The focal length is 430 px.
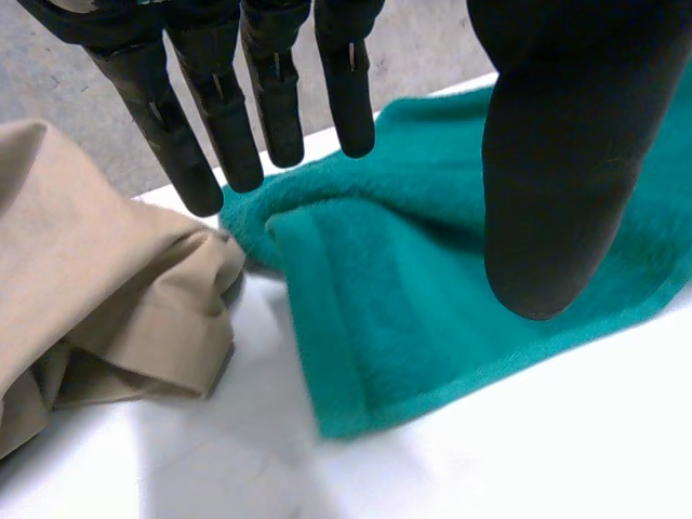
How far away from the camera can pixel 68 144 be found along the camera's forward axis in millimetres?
216

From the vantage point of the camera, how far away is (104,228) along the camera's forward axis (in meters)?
0.19

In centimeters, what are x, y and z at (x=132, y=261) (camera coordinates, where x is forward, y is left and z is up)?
(18.8, 9.6, 0.1)

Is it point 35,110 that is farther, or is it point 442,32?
point 442,32

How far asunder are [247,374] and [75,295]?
0.09 m

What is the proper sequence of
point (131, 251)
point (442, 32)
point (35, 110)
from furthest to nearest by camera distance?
point (442, 32) > point (35, 110) > point (131, 251)

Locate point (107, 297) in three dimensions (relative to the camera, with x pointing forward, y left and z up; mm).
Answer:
(202, 115, -17)

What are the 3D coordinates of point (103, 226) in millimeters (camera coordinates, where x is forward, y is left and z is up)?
(193, 112, 17)

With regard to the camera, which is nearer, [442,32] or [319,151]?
[319,151]

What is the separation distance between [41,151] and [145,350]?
0.12 metres

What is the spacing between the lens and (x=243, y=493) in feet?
0.55

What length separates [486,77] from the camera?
2.757 feet

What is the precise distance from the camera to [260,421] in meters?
0.19

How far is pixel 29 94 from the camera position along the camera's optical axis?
1.733ft

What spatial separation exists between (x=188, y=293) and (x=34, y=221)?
8.2 cm

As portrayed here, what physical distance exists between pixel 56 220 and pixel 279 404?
5.38 inches

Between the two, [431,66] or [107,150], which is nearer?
[107,150]

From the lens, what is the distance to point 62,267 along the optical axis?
0.19 meters

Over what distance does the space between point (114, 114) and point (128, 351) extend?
1.646 feet

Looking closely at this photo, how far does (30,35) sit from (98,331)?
0.51m

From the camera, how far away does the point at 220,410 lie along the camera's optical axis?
0.666 ft

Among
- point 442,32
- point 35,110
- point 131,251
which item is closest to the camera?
point 131,251

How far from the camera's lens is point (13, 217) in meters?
0.21
